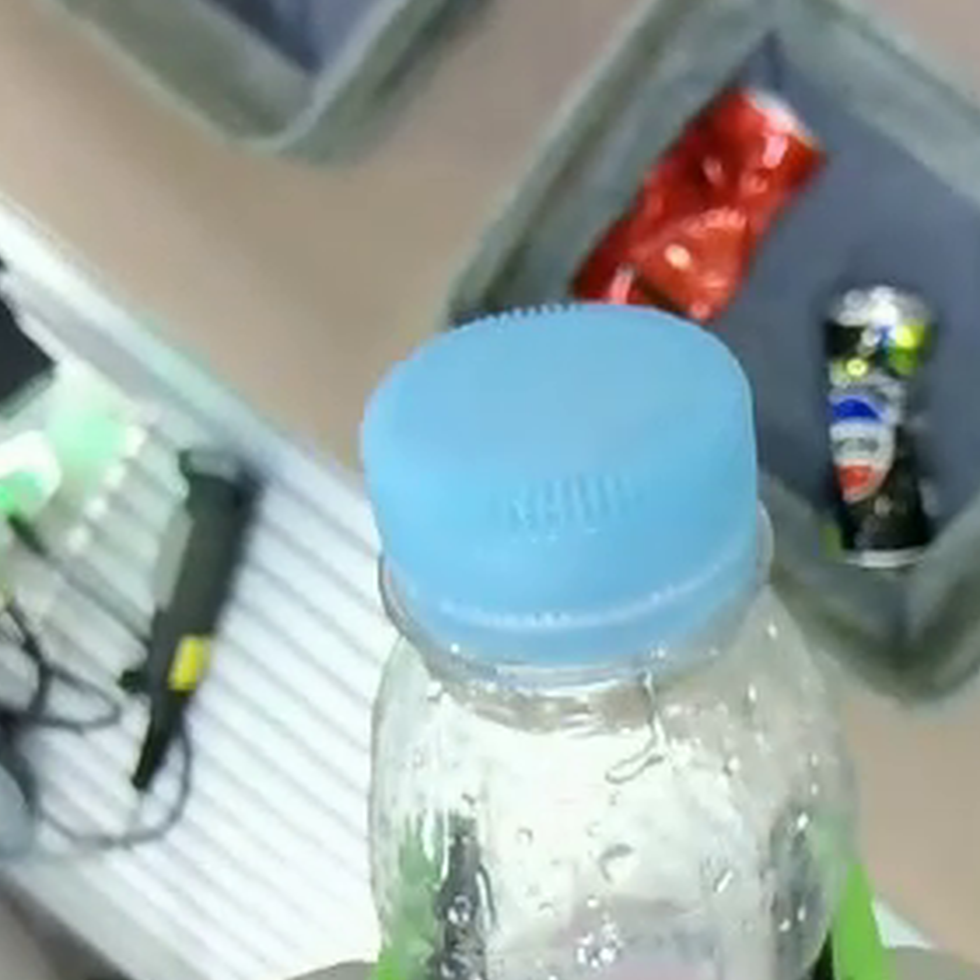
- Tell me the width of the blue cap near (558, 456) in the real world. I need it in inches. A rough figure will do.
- 1 in.
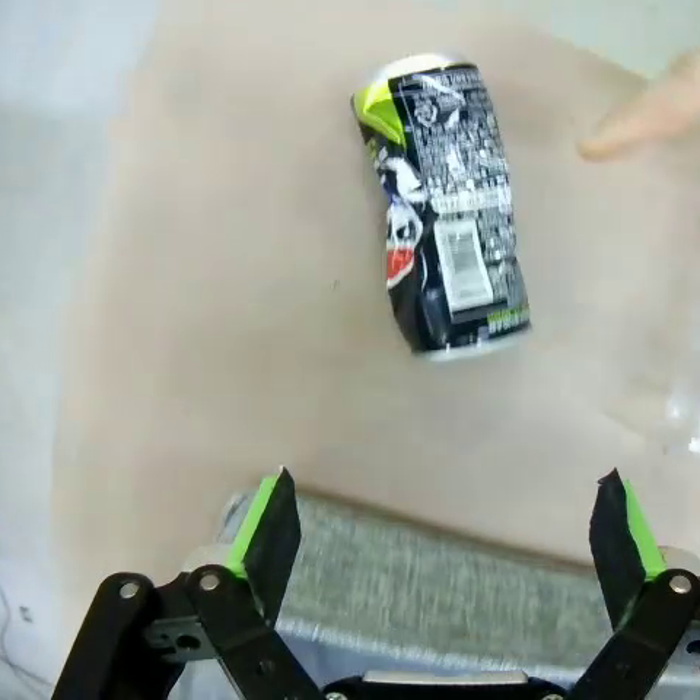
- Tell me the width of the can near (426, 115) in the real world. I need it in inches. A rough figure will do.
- 2 in.
